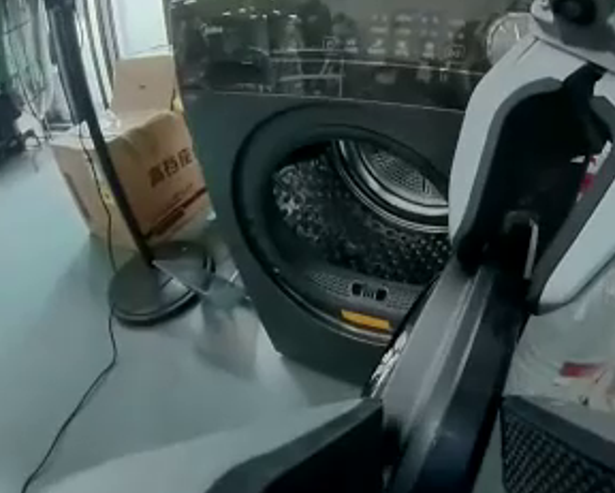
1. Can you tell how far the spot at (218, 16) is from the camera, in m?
0.377 m
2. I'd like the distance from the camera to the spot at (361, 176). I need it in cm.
65.1 cm
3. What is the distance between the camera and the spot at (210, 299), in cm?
110.9 cm
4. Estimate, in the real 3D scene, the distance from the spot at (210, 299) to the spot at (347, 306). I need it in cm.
62.5 cm
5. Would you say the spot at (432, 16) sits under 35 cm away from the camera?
Yes
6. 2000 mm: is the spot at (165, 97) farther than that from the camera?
No
